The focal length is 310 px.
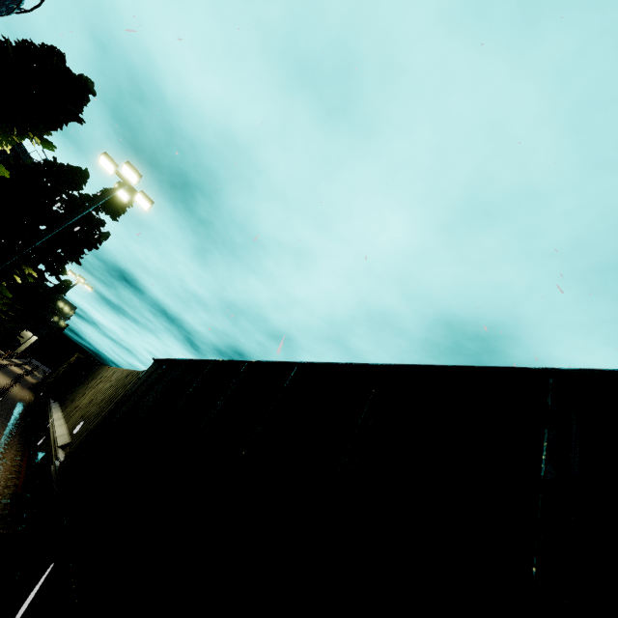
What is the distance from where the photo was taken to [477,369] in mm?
2045

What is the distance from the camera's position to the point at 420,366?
2357 millimetres

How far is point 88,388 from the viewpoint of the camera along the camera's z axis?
43.1 ft

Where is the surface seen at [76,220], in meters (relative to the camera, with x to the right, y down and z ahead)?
(-20.57, -7.83, 27.38)

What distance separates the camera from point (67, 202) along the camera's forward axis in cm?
2705

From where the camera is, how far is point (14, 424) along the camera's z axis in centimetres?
1525

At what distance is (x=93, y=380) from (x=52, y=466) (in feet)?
26.8

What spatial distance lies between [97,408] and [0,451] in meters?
4.83

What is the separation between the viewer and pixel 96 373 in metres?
15.1

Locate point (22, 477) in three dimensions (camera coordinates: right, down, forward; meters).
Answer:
(-8.68, 5.11, 9.37)

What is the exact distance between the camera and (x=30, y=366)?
69938 millimetres

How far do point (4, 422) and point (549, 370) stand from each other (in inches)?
815

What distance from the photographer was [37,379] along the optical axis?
47.6 metres

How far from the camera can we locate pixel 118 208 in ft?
94.9

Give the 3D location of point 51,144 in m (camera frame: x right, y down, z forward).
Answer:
(-8.23, -5.27, 9.88)
